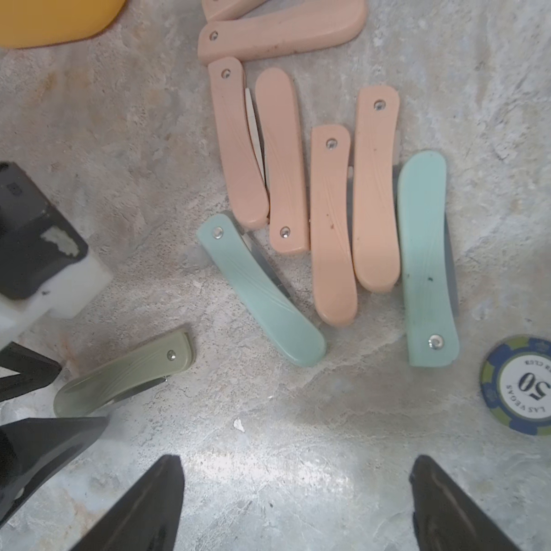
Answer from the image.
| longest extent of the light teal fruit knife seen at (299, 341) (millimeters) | 98 |
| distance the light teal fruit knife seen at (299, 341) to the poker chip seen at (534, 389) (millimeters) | 108 |
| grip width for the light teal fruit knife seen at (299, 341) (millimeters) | 22 |
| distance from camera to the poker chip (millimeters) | 136 |
